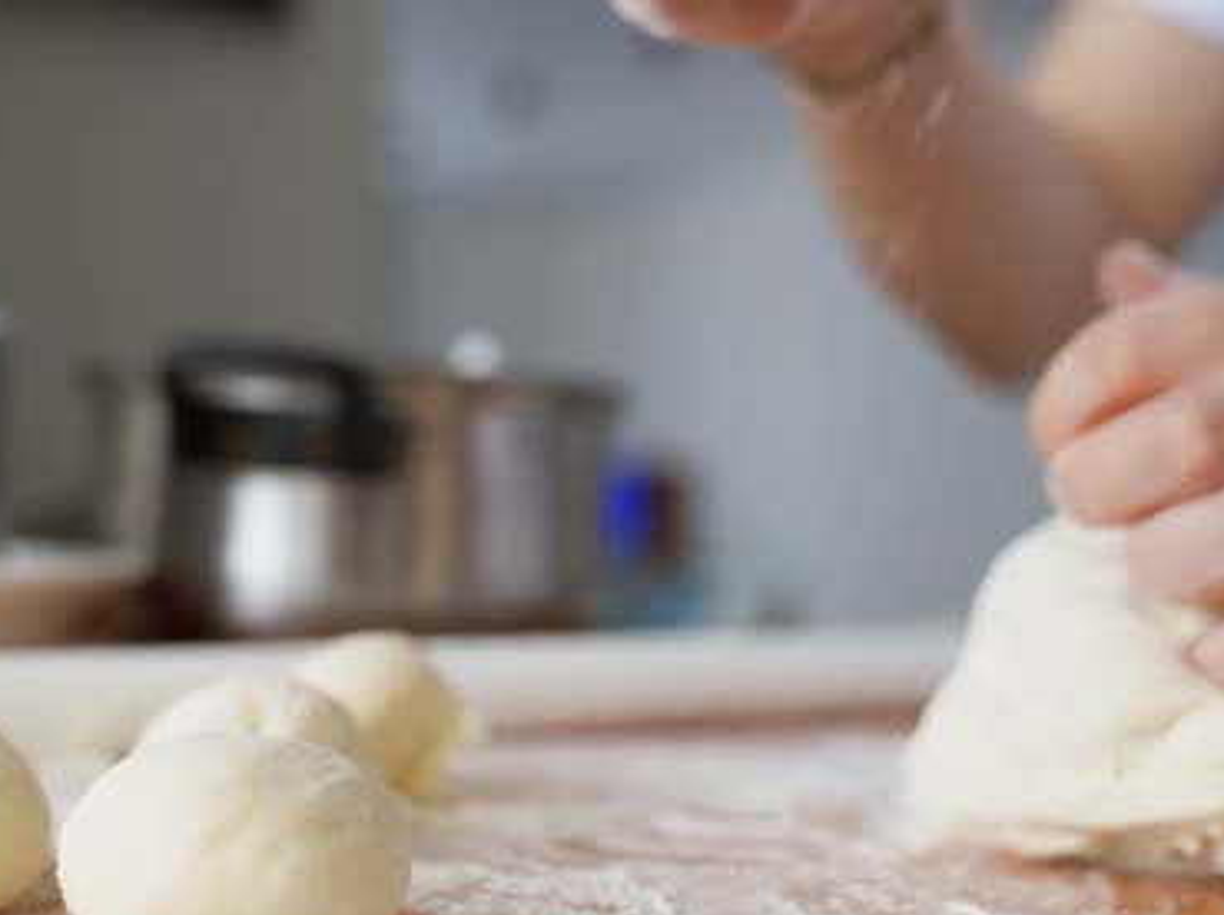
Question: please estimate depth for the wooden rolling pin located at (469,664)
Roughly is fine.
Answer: 0.79 m

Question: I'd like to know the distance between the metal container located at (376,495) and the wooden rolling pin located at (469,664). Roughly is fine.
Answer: 0.14 m

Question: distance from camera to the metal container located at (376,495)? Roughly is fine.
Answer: 0.91 m

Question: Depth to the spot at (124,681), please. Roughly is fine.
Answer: 0.73 m

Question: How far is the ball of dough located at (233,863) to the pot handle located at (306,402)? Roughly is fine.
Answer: 0.40 m

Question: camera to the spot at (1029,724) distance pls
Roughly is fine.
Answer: 0.62 m

